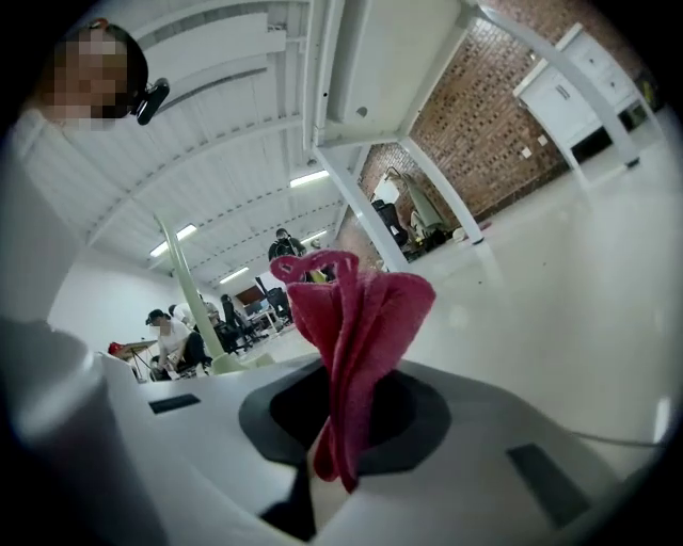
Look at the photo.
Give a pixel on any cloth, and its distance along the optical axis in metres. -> (358, 332), 0.08m
